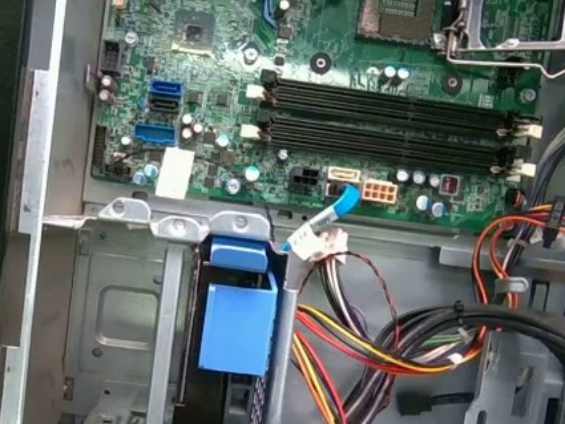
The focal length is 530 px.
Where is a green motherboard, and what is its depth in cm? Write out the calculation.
Location: (216, 12)
Endpoints: (103, 38), (538, 85)
Apparent size = √((538 - 103)² + (85 - 38)²) = 438 px
True size ≈ 24.5 cm
Depth = focal length · true size / apparent size = 530 · 24.5 / 438 = 29.6 cm
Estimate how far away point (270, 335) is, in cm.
16.0
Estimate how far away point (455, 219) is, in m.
0.301
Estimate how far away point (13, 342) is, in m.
0.149
